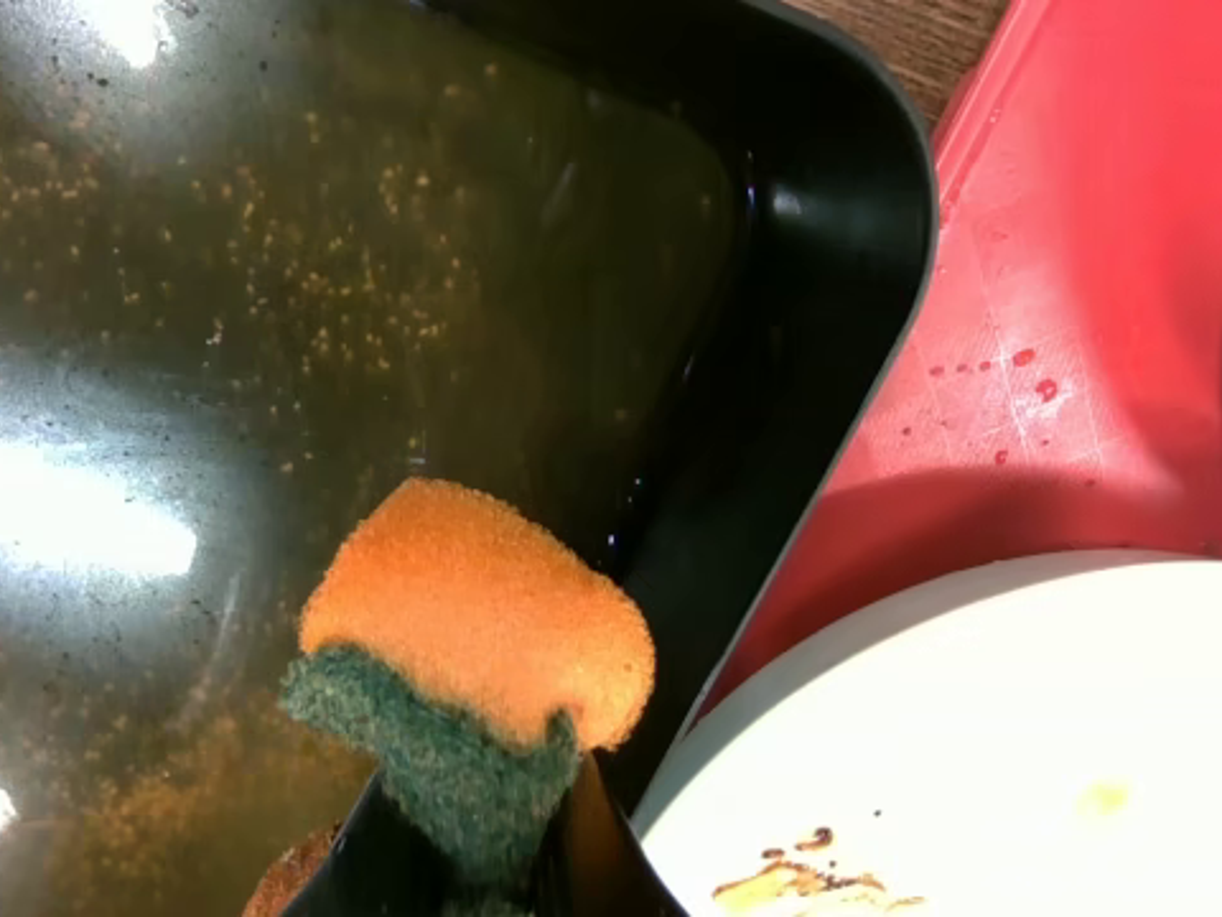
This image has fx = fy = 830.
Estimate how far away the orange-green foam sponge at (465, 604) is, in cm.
8.6
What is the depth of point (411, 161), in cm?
12.2
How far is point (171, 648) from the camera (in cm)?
15.3
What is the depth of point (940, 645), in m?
0.153
